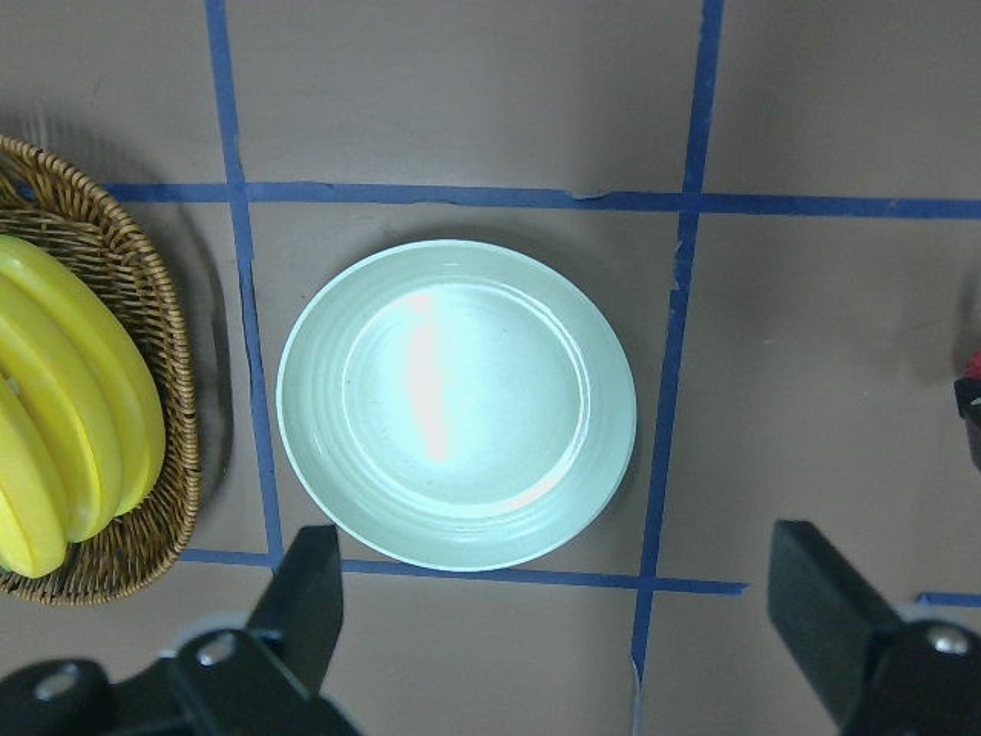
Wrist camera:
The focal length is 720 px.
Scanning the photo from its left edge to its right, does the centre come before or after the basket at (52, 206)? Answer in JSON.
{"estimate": "after"}

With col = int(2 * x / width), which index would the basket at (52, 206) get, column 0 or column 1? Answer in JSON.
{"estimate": "column 0"}

